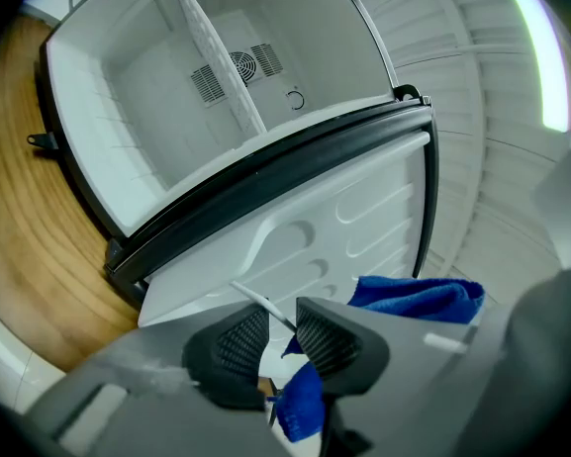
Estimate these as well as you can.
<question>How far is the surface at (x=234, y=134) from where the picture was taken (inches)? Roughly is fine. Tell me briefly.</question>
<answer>Close to 12 inches.</answer>
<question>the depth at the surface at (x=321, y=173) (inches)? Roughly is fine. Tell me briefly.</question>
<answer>Depth: 5 inches.</answer>
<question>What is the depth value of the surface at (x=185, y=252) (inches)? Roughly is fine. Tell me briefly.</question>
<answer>The depth is 5 inches.</answer>
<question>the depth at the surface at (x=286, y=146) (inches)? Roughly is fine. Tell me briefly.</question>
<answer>Roughly 4 inches.</answer>
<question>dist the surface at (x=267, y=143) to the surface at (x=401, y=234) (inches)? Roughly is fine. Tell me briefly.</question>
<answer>Around 10 inches.</answer>
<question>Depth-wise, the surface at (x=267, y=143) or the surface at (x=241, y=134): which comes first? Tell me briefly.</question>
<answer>Looks like the surface at (x=267, y=143).</answer>
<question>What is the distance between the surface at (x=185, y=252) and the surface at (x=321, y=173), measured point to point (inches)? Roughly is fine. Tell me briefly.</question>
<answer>Around 6 inches, point to point.</answer>
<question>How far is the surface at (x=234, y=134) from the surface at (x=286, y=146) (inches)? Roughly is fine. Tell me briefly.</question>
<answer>My estimate is 10 inches.</answer>
